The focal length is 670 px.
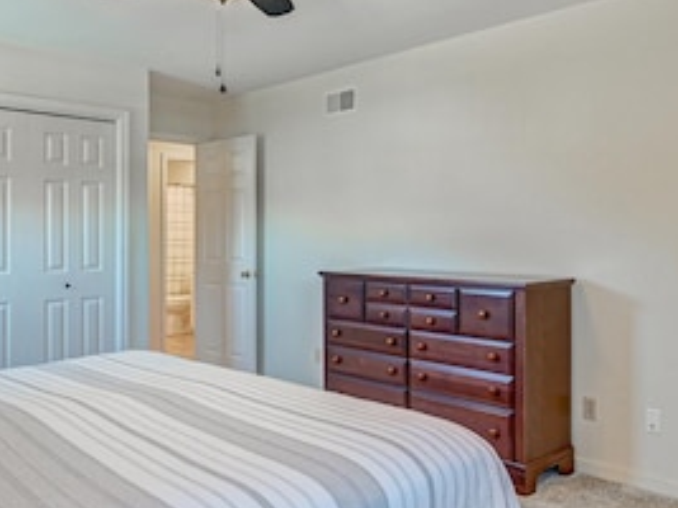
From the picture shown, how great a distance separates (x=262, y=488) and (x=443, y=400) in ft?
7.62

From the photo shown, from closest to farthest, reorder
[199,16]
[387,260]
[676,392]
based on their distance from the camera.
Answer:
[676,392], [199,16], [387,260]

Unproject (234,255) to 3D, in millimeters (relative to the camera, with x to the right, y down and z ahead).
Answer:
(-866, 24, 5637)

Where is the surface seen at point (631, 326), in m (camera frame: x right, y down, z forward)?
(1.47, 0.37, 3.37)

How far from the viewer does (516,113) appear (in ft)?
12.7

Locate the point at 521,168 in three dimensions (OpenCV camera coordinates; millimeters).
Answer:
(1034, -470, 3835)

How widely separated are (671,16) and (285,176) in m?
2.92

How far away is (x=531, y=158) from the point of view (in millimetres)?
3790

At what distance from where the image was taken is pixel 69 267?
14.9 feet

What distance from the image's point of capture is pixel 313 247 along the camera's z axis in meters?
5.10

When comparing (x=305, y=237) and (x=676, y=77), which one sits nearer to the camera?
(x=676, y=77)

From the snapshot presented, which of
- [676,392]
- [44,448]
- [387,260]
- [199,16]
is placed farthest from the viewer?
[387,260]

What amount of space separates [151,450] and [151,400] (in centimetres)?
53

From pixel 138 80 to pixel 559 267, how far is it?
316cm

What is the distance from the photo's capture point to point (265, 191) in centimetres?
547

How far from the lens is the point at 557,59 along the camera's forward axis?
369 centimetres

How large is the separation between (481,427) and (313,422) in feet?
5.80

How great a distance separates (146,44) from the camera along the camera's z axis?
14.2 ft

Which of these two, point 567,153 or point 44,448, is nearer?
point 44,448

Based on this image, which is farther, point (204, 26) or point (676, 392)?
point (204, 26)

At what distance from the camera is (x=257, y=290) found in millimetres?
5511

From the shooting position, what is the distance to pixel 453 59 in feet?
13.7

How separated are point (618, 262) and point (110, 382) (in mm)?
2506
